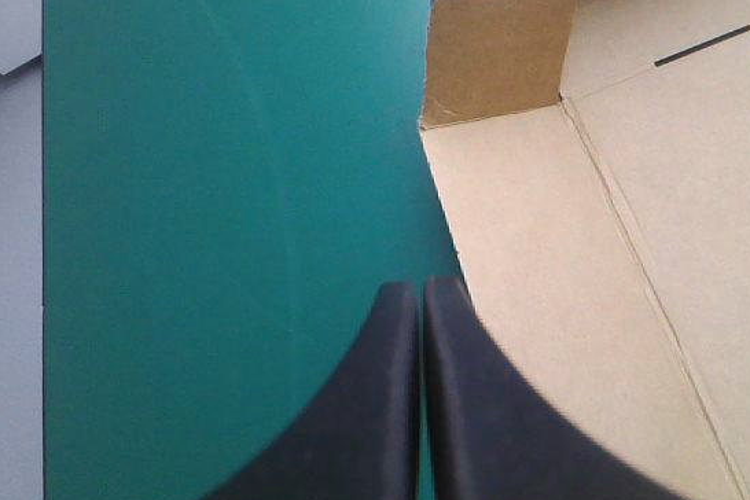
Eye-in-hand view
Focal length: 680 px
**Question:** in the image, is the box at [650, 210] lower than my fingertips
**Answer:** No.

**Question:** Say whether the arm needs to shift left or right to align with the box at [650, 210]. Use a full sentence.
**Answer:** Relative to the end effector, the box at [650, 210] falls on the right.

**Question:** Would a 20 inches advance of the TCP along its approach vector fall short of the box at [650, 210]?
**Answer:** No.

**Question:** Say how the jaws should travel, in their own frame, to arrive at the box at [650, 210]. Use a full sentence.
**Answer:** In the tool frame, the offset from the fingertips to the box at [650, 210] is 5.5 inches right, 3.9 inches down and 10.0 inches forward.

